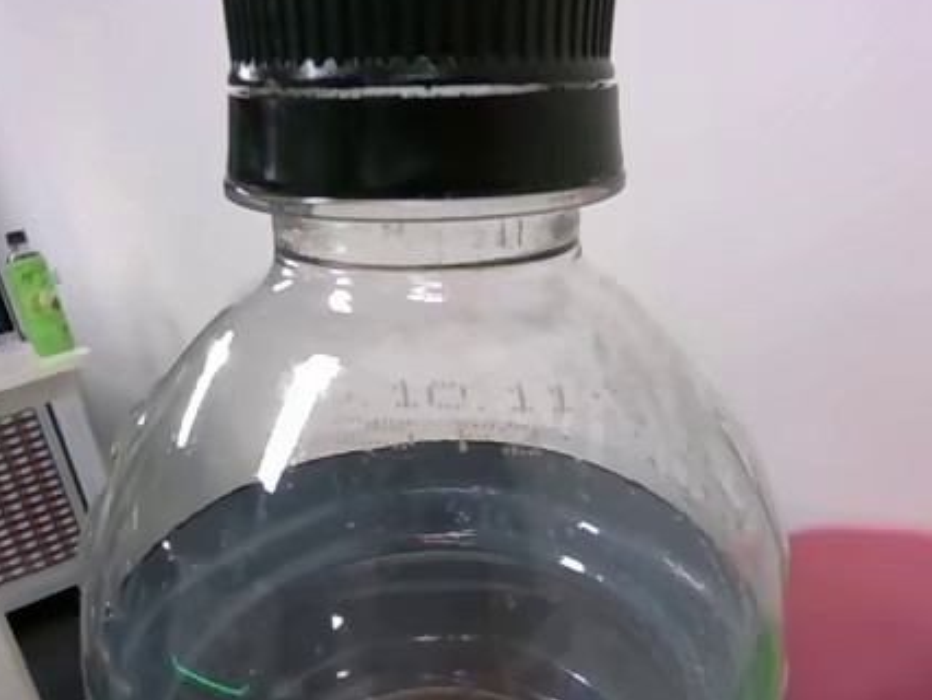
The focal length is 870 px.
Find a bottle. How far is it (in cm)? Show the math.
Location: (36, 289)
Edges: (16, 230), (52, 352)
Size in the image = sqrt((52 - 16)^2 + (352 - 230)^2) = 127 px
Physical size ≈ 18.4 cm
Distance from the camera = focal length * physical size / size in the image = 870 * 18.4 / 127 = 126.0 cm
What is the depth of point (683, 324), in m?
0.505
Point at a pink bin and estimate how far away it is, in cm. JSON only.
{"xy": [878, 650], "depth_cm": 41.5}
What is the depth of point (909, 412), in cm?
41.0
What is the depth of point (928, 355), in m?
0.392
